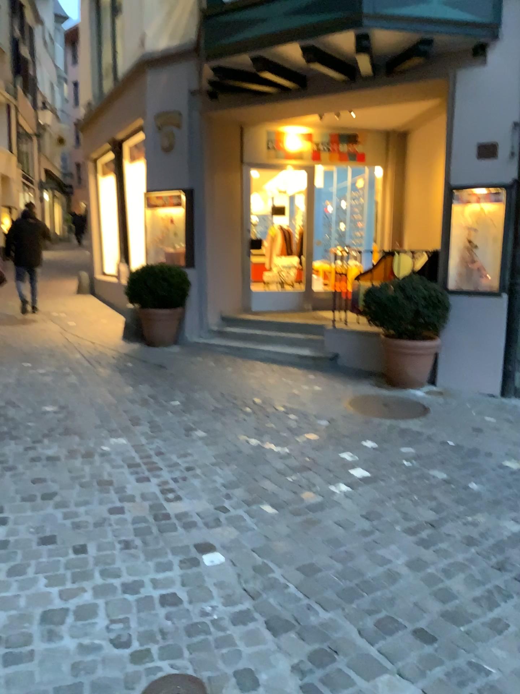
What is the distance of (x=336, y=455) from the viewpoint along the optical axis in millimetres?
3645

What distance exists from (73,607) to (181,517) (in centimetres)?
78

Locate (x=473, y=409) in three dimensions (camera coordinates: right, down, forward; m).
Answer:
(1.79, 0.58, 4.75)

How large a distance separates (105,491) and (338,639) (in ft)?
5.07

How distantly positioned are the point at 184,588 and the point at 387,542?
3.16 feet

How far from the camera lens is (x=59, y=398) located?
4.62 m

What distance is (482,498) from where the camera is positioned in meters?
3.09

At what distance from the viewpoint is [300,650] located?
1886 mm

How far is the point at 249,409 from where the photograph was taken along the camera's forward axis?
4516mm

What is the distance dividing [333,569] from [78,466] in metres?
1.67

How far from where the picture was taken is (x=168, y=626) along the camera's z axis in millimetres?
1979

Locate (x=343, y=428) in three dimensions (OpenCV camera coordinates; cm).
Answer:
(62, 65, 418)

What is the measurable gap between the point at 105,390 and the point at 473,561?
335 centimetres

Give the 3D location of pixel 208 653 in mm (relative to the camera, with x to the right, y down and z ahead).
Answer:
(-164, 1021, 1862)

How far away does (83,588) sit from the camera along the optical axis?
7.11 feet

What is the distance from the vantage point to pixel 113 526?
2658 mm

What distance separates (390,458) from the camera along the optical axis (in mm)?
3641
